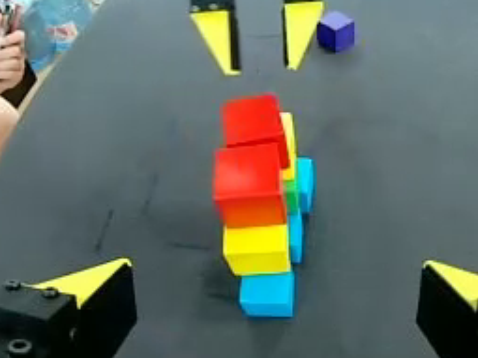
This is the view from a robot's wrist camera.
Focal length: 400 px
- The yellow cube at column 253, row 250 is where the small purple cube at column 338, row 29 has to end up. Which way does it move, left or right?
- left
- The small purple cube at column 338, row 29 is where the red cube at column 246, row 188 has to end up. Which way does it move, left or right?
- right
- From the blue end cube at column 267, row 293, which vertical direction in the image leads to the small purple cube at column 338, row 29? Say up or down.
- up
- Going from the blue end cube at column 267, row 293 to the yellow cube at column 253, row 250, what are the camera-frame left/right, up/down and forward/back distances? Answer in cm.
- 0.5cm to the left / 4.2cm up / 4.0cm back
